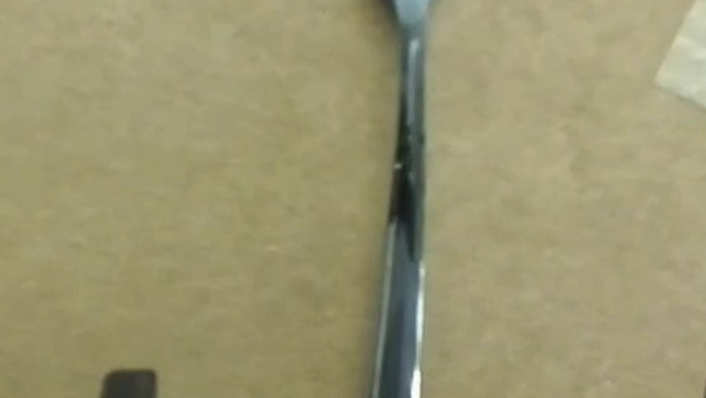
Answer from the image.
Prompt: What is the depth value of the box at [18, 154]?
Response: ~17.1 cm

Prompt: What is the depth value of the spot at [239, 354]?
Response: ~19.5 cm

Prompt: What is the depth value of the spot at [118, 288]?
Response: ~18.3 cm

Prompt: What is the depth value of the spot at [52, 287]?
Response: ~17.9 cm

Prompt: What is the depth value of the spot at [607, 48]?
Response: ~20.2 cm

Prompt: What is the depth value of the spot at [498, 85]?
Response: ~19.7 cm

